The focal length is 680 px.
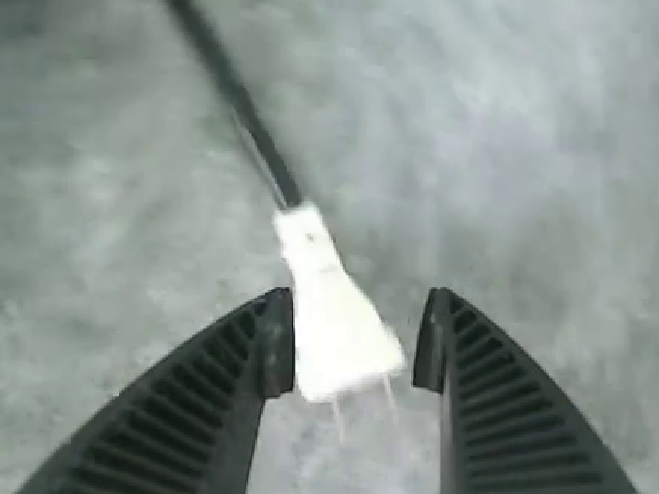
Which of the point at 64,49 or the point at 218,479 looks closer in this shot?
the point at 218,479

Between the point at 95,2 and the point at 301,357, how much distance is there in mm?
81

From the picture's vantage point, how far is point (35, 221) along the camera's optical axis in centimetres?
14.8

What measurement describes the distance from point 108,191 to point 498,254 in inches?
3.44

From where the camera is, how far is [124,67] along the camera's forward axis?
0.456ft

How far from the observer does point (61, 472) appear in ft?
0.28

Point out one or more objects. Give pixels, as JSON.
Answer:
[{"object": "plug", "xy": [330, 321]}]

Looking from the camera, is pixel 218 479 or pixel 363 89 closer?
pixel 218 479

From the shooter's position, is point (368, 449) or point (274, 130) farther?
point (368, 449)

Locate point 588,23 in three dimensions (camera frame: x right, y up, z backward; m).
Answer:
(0.055, 0.048, -0.142)

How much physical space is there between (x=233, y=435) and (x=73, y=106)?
80 mm

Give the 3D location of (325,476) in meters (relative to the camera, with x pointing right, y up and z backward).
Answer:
(-0.001, -0.056, -0.170)

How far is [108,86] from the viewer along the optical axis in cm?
14.0

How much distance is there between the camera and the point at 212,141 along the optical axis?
0.474 feet

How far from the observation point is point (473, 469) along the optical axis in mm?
87

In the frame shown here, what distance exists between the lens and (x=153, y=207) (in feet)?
0.48

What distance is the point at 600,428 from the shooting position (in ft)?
0.56
